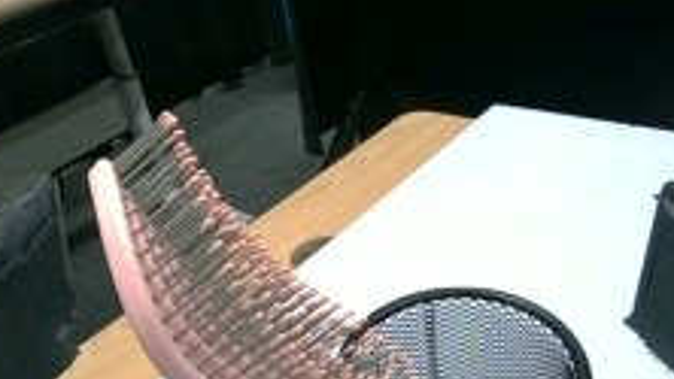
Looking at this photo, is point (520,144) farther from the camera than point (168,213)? Yes.
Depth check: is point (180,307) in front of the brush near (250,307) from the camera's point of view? Yes.
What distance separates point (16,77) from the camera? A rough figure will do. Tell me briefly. The depth of point (16,77) is 166 cm.
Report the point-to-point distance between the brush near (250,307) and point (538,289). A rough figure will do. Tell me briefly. A string stretched from the brush near (250,307) to point (538,289) would measure 28 cm.
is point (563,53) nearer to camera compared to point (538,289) No.
